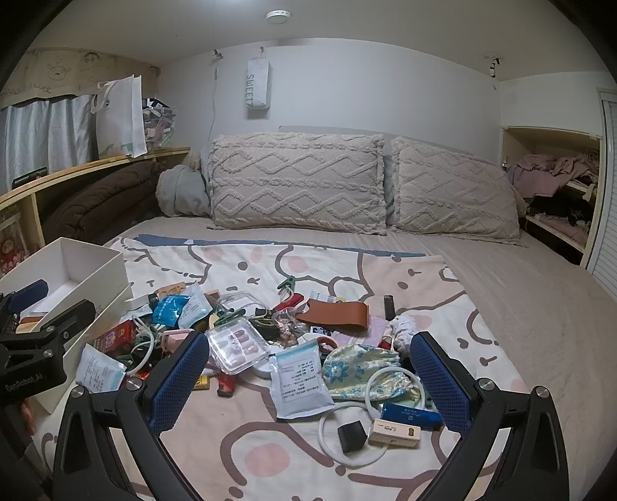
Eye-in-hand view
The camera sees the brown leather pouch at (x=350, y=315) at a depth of 33.0 cm.
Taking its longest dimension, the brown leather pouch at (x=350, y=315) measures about 10.4 cm.
